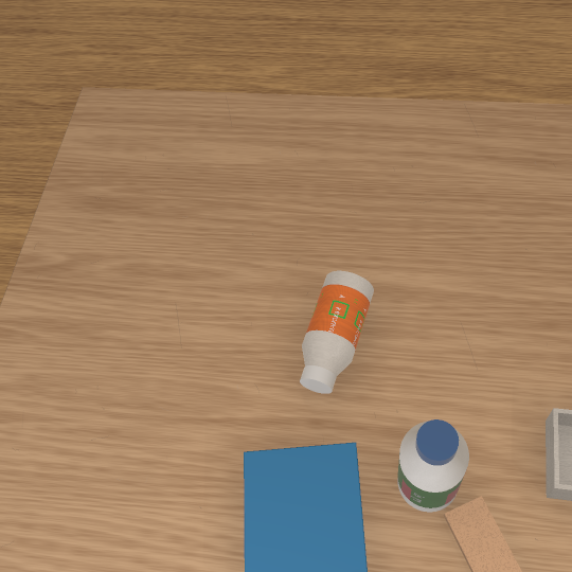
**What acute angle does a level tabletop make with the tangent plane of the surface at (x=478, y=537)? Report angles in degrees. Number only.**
0

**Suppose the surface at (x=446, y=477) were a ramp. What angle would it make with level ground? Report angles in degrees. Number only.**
60

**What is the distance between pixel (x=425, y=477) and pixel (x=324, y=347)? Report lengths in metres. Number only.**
0.15

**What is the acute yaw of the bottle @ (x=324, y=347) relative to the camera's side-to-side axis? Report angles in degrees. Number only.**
71

